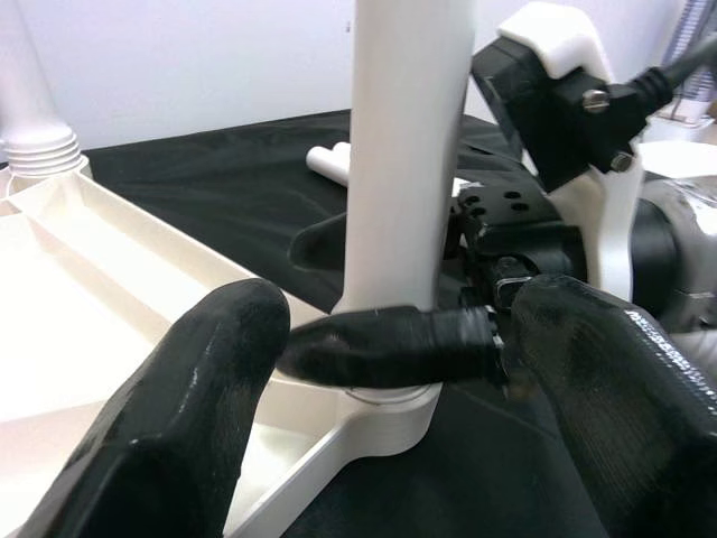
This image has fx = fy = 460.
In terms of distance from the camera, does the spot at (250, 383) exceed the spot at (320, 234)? No.
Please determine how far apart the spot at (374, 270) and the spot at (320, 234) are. 7 centimeters.
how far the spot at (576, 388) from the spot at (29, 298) 29 centimeters.
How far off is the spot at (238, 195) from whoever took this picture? 41 centimeters.
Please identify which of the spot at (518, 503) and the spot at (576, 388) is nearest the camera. The spot at (576, 388).
